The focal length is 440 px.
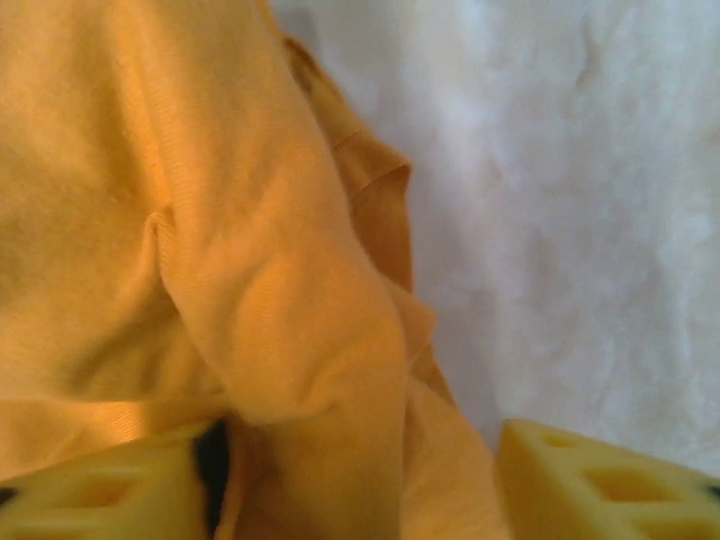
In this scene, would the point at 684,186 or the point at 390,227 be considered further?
the point at 684,186

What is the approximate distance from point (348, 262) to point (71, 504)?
6.5 cm

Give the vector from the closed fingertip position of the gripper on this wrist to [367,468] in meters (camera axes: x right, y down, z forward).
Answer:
(0.001, 0.006, 0.001)

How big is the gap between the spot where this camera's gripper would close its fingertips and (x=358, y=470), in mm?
7

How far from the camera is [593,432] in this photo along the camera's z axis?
0.655 feet

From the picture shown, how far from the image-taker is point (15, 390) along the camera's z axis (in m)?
0.105

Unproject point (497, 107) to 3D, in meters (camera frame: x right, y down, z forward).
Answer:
(0.050, -0.061, 0.161)

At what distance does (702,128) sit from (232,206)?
21.9cm

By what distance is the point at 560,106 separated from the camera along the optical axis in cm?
17.1

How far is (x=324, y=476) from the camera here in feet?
0.311

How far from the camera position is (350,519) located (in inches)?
3.69

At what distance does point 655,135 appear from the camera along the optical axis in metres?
0.191

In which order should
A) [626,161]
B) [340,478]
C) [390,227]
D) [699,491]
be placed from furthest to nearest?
[626,161]
[390,227]
[340,478]
[699,491]

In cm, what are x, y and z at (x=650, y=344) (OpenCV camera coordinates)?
(13.7, 3.3, 20.6)

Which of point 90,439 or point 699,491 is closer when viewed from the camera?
point 699,491

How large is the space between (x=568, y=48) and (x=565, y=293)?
9.6 cm

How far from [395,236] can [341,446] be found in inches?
2.95

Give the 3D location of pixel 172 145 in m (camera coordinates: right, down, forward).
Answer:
(-0.041, -0.028, 0.096)

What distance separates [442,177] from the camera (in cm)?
15.6

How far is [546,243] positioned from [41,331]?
169 mm

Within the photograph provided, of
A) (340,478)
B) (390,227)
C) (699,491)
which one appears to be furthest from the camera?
(390,227)

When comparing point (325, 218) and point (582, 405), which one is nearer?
point (325, 218)

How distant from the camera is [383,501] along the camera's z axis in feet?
0.316

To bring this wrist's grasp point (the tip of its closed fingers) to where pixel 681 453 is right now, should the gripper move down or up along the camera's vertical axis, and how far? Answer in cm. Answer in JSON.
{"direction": "down", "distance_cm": 5.6}

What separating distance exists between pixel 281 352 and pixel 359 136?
7.5 centimetres

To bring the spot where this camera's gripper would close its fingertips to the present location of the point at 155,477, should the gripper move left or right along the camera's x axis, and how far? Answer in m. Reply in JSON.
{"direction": "left", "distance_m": 0.032}

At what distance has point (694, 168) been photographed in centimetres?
20.2
